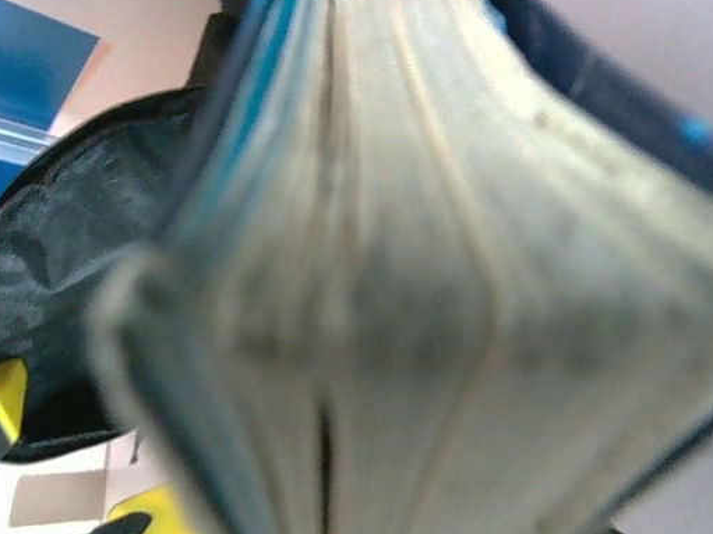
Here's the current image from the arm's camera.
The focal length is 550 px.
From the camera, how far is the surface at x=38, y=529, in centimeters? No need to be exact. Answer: 69
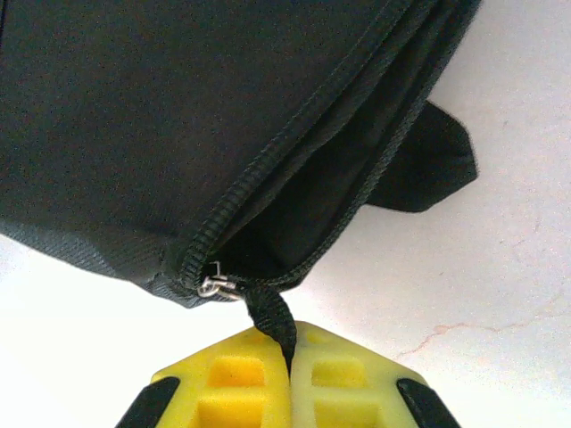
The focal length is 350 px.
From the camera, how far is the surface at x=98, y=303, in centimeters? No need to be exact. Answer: 23
